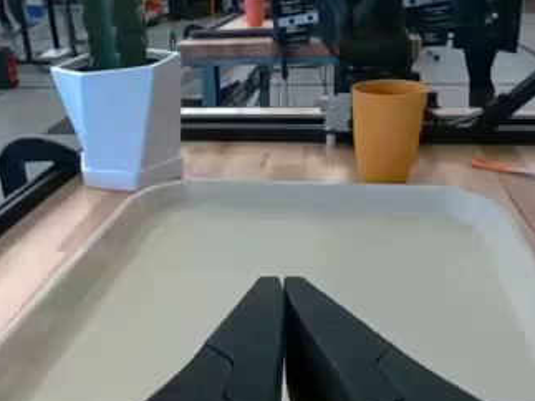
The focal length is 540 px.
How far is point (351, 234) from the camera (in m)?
0.492
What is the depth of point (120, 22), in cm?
57.9
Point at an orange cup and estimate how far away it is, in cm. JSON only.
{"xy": [386, 98], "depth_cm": 54.9}
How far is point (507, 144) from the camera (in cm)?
69.6
